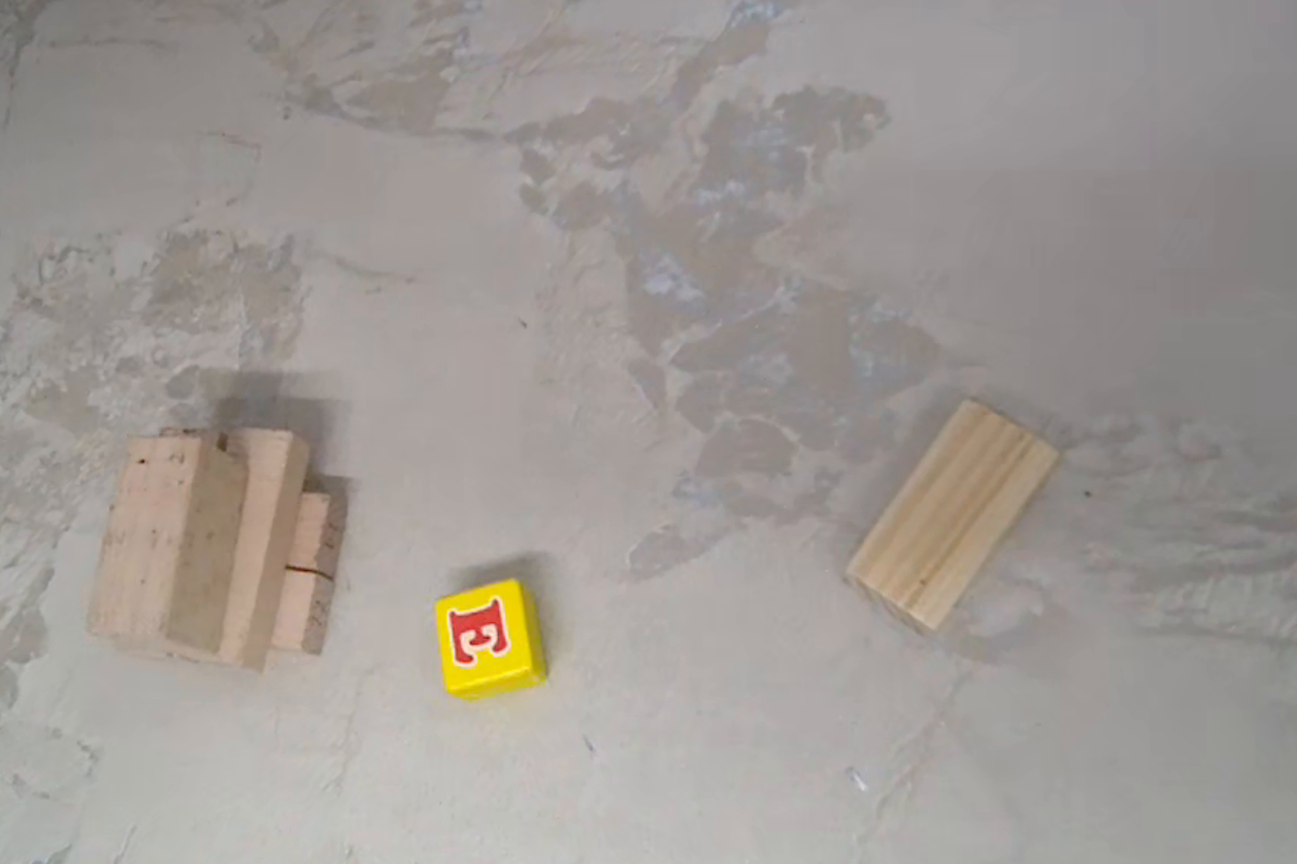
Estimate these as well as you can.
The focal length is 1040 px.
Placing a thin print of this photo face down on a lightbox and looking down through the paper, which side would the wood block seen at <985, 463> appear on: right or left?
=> left
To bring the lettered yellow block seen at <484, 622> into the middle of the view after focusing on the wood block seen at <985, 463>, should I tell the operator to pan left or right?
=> left
